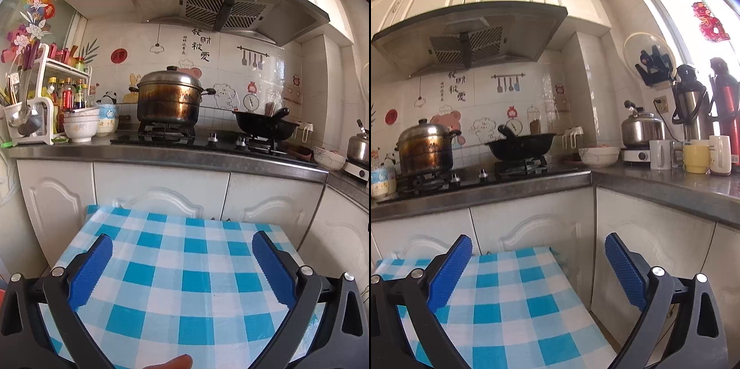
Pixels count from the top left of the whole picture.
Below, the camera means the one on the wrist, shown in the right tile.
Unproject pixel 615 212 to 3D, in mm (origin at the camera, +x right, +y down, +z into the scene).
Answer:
(183, 82, 504)

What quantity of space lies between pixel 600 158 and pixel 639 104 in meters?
0.51

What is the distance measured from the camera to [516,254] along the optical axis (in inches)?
19.14

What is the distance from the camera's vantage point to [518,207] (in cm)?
51.4

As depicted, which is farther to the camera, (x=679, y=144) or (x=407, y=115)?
(x=407, y=115)

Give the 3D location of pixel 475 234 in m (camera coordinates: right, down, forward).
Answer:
(-0.242, 0.155, 0.479)

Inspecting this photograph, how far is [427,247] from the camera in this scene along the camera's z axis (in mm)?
419

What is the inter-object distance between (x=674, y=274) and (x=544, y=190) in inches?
16.94

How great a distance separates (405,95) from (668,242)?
1404 mm

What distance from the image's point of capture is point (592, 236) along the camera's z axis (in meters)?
0.63

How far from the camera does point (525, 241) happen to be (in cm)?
53.6

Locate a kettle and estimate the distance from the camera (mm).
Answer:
[641, 130], 601 mm

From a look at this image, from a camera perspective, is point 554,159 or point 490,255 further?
point 554,159

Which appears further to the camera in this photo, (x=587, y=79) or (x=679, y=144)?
(x=587, y=79)

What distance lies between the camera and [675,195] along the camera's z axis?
284mm

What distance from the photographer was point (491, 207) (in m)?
0.48

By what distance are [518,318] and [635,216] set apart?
365 millimetres

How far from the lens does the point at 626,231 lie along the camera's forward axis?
0.46 meters
